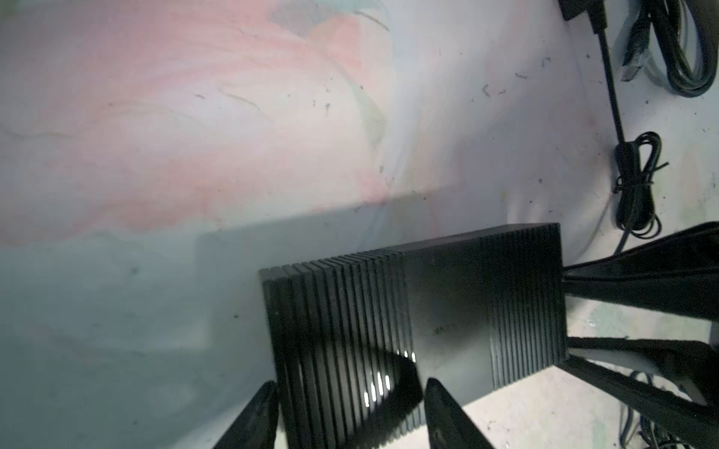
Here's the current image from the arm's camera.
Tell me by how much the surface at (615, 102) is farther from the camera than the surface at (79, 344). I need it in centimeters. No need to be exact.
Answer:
10
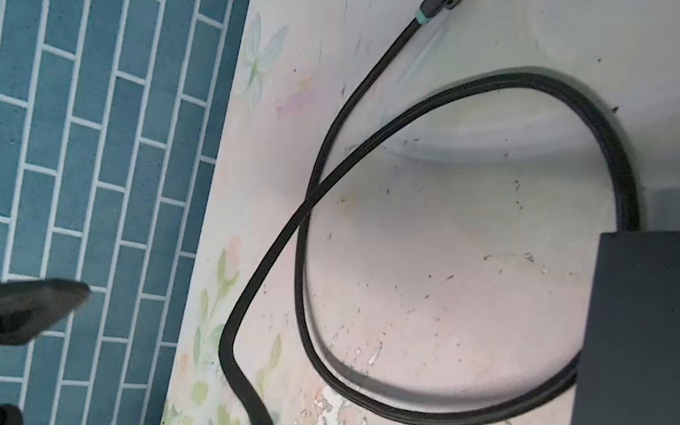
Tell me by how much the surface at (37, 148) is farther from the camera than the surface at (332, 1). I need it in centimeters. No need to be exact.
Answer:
9
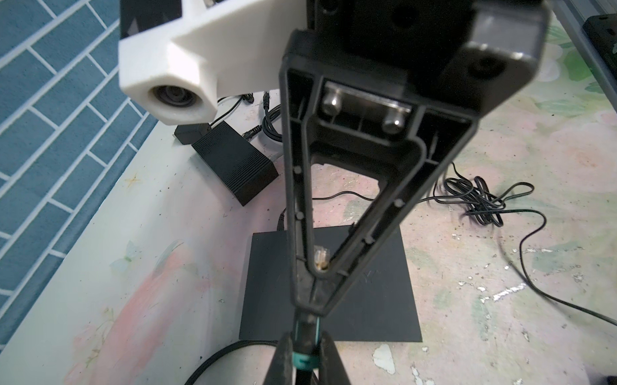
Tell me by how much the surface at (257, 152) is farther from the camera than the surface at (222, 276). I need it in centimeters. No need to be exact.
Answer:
7
